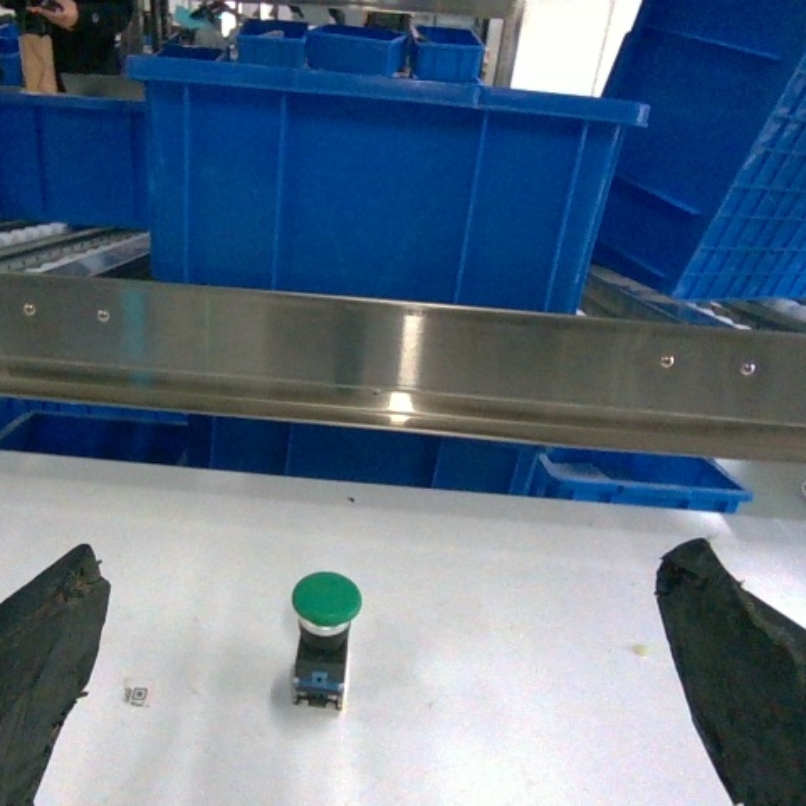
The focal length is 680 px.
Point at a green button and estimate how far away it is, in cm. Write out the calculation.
Position in the image: (326, 596)
Edge pixels: (293, 600), (361, 600)
Size in the image = 361 - 293 = 68 px
Actual size ~ 3.7 cm
Depth = focal length * actual size / size in the image = 680 * 3.7 / 68 = 37.0 cm
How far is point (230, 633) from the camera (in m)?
0.436
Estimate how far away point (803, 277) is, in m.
0.699
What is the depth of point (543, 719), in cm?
39.8
